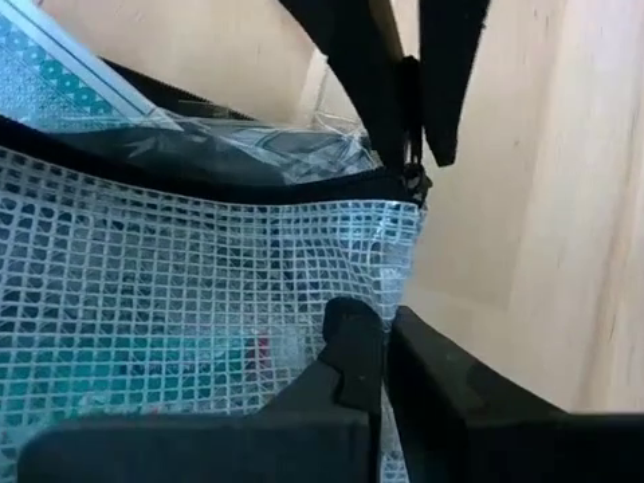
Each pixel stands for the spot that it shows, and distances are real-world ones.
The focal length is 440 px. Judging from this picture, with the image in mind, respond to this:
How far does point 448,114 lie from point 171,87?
0.093m

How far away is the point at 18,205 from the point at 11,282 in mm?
19

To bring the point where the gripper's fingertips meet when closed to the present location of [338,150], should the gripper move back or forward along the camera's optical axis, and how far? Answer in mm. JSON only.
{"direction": "forward", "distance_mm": 26}

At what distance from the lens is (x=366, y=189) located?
0.120m

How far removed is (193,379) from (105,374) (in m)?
0.022

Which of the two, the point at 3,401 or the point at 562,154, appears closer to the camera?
the point at 3,401

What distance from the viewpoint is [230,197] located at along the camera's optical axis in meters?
0.133

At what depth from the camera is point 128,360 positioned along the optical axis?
0.388 ft

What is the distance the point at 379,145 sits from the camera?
0.320 feet

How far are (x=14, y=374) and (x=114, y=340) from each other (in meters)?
0.023

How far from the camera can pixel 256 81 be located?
14.6 cm

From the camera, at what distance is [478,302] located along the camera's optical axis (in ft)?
0.478

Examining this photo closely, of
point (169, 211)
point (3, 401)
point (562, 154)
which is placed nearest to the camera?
point (3, 401)

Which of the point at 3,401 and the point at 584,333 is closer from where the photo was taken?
the point at 3,401

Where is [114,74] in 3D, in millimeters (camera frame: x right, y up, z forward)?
(-59, 47, 126)

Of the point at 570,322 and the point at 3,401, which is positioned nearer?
the point at 3,401

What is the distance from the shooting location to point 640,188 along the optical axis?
16.2cm

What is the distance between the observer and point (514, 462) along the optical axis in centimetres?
4.2

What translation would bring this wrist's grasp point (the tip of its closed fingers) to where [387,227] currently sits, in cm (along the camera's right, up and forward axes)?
(0.2, 2.4, 0.8)

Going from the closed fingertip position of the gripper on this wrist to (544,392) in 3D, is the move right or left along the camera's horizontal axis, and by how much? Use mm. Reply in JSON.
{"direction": "right", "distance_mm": 61}

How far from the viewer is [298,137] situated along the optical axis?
0.442 feet

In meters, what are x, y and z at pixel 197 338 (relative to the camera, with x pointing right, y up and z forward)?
(-0.035, -0.028, 0.125)

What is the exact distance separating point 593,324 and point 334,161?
0.110 metres

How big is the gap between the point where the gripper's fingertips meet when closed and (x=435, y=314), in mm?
41

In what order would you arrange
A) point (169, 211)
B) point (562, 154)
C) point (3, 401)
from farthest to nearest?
point (562, 154), point (169, 211), point (3, 401)

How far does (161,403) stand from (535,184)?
143 millimetres

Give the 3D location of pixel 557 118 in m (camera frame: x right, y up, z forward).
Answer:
(0.090, 0.047, 0.161)
